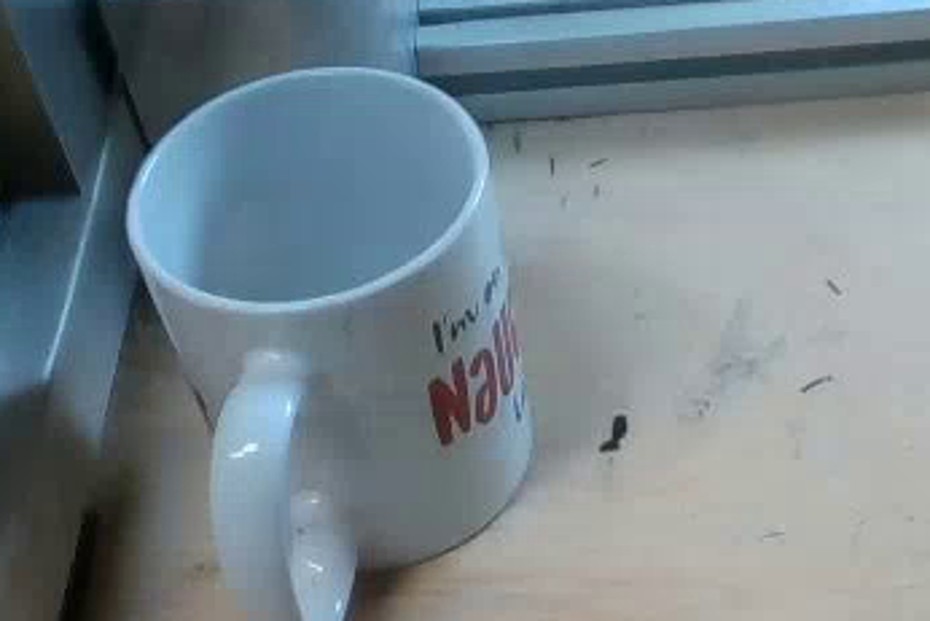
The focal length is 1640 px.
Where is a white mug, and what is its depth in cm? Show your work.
Position in the image: (310, 216)
Opposite edges: (275, 76), (408, 561)
Apparent size = √((408 - 275)² + (561 - 76)²) = 503 px
Real size ≈ 12.2 cm
Distance = focal length · real size / apparent size = 1640 · 12.2 / 503 = 39.8 cm
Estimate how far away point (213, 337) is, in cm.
35.2
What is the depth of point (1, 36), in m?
0.41
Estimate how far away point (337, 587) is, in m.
0.38
